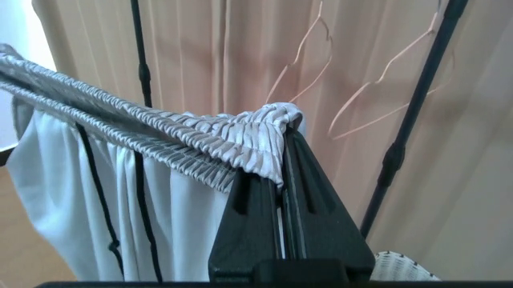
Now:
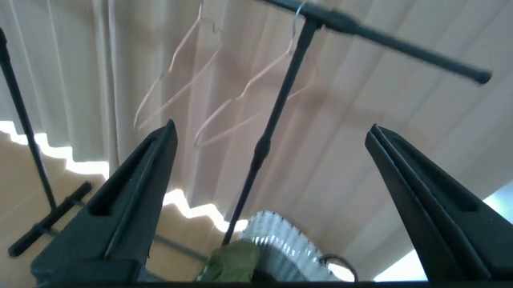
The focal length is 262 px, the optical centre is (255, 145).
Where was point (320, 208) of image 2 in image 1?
[467, 256]
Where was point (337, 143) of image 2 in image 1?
[486, 164]
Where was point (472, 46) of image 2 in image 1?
out of view
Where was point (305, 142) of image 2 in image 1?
[438, 164]
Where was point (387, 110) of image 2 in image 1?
out of view
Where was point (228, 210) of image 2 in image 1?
hidden
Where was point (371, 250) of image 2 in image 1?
out of view
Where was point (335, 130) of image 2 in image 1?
[482, 147]
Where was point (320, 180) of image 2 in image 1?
[463, 216]
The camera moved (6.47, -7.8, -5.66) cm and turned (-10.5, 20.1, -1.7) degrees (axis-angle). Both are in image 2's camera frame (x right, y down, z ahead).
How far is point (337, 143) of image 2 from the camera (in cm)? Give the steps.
In image 1: (486, 164)
Lens distortion: small
Without the rotation = (486, 164) rotated by (10.5, -20.1, 1.7) degrees = (357, 121)
Parallax in y = 121 - 143 = -22 px
Pixels from centre = 121 - 145 = -24 px
Depth = (focal length × move down - pixels from centre × move ahead) / parallax = (262 × (-7.8) - (-24) × (-5.66)) / (-22) = (-2043.6 - 135.84) / (-22) = -2179.44 / (-22) = 99.1 cm
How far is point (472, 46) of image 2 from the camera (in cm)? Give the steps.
In image 1: out of view, so can't triangulate
Depth by eye ≈ 70.3 cm
